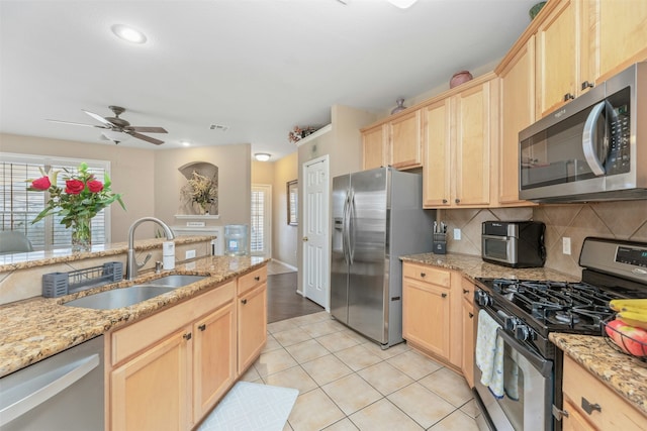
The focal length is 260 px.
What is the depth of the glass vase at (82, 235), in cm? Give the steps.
Edges: (81, 218), (81, 252)
Real span ≈ 21.7 cm
Span in pixels = 252 - 218 = 34 px
Distance = focal length · real span / span in pixels = 260 · 21.7 / 34 = 165.9 cm
